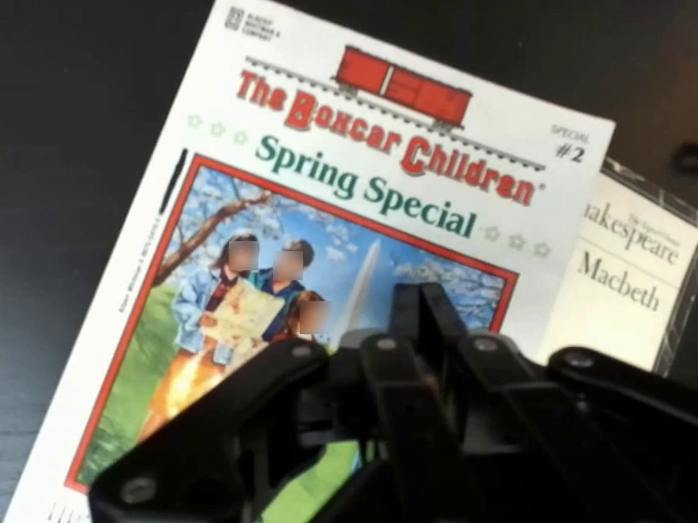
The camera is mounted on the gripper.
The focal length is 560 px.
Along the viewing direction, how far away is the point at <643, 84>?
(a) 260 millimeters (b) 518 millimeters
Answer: (a)
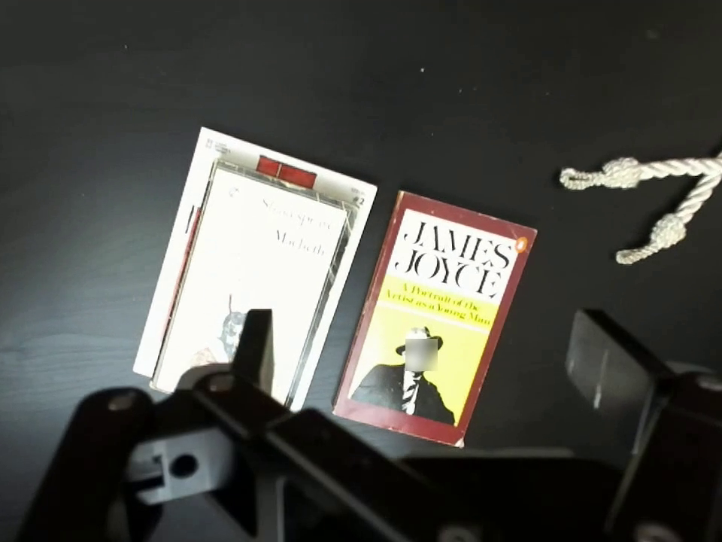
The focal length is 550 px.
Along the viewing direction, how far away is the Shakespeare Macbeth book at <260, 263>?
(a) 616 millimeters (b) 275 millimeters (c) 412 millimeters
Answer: (c)
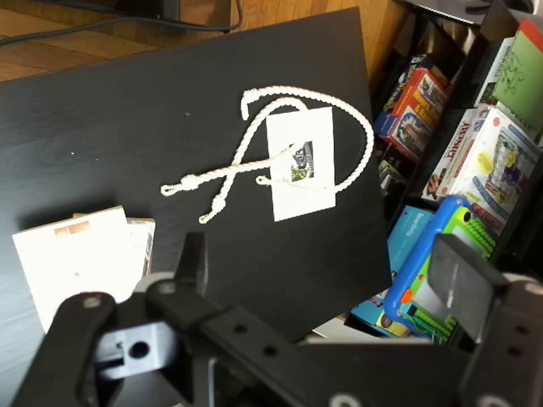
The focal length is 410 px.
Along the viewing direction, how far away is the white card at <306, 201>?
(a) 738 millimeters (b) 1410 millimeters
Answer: (a)
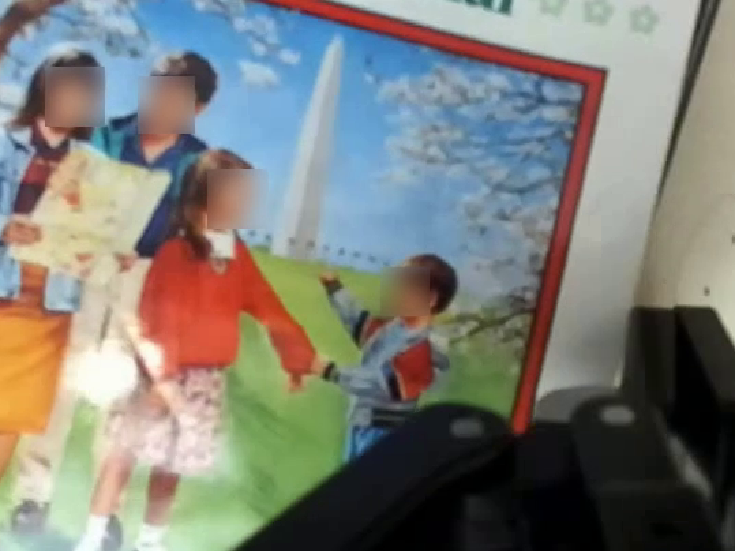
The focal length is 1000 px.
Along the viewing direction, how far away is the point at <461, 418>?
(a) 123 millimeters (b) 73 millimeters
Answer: (a)
